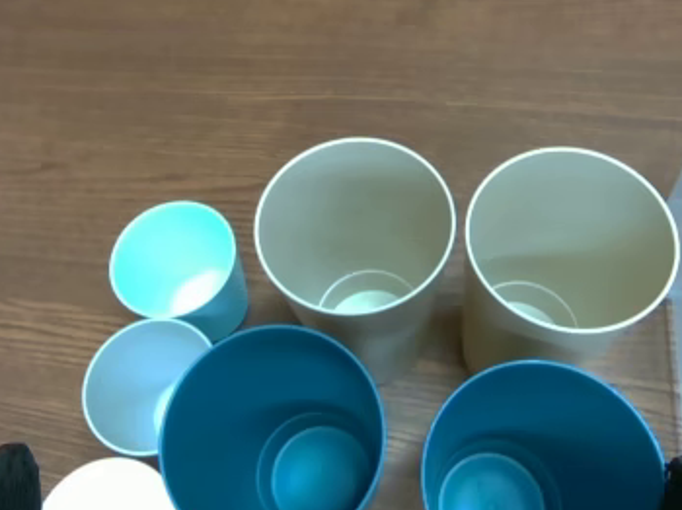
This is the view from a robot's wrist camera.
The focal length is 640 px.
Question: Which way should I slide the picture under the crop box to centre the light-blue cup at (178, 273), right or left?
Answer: right

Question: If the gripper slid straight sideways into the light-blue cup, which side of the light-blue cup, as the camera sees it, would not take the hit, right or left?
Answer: left

